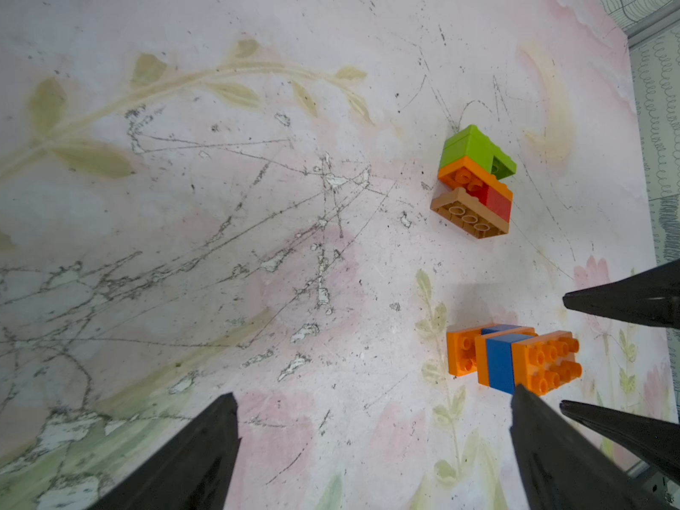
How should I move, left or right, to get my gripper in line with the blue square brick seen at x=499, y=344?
Pretty sure it's right.
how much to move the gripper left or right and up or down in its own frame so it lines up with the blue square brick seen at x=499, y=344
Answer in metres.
You'd move 0.086 m to the right and 0.058 m down.
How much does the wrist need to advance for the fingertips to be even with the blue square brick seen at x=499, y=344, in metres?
Close to 0.087 m.
